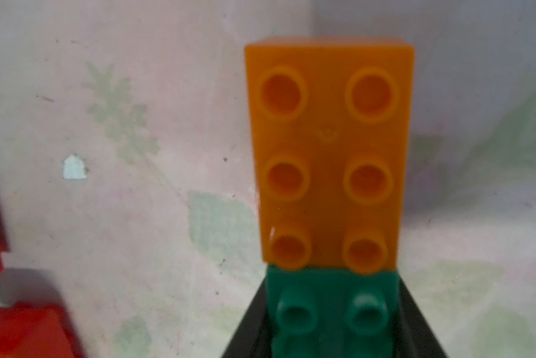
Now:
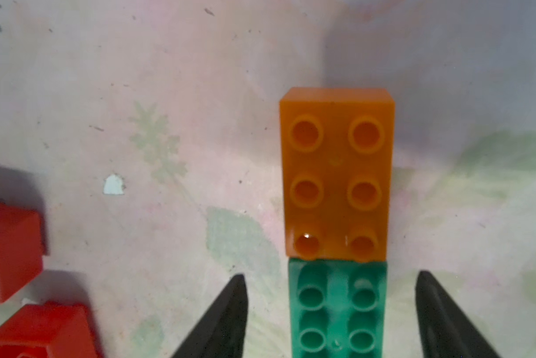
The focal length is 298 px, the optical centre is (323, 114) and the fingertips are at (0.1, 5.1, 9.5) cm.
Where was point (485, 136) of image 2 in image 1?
out of view
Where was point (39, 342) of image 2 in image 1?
out of view
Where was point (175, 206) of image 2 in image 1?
[150, 191]
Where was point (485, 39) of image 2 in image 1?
out of view
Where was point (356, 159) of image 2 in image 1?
[356, 131]
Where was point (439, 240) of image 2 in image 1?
[473, 224]
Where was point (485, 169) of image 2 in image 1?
[535, 134]
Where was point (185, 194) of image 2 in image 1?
[160, 176]
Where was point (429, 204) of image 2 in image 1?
[461, 180]
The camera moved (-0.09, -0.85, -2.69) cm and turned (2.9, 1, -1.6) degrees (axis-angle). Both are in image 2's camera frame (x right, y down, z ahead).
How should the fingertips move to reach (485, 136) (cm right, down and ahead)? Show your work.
In image 1: out of view, so can't triangulate
Estimated depth ≈ 12.1 cm
Right of the camera = (x - centre x) × depth / focal length = (485 - 323) × 12.1 / 298 = 6.6 cm
Down from the camera = (y - centre y) × depth / focal length = (136 - 114) × 12.1 / 298 = 0.9 cm
From the fingertips = (right, down, depth) - fingertips = (6.6, 0.9, 12.1) - (0.1, 5.1, 9.5) = (6.5, -4.2, 2.6) cm
If I closed now, would that point be between the fingertips? no
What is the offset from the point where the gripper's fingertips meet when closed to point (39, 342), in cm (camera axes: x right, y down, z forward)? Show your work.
In image 1: out of view, so can't triangulate
Estimated depth ≈ 13.6 cm
Right of the camera ≈ -13.1 cm
Down from the camera ≈ 9.7 cm
From the fingertips = (right, down, depth) - fingertips = (-13.1, 9.7, 13.6) - (0.1, 5.1, 9.5) = (-13.2, 4.6, 4.1) cm
If I closed now, would that point be between the fingertips? no
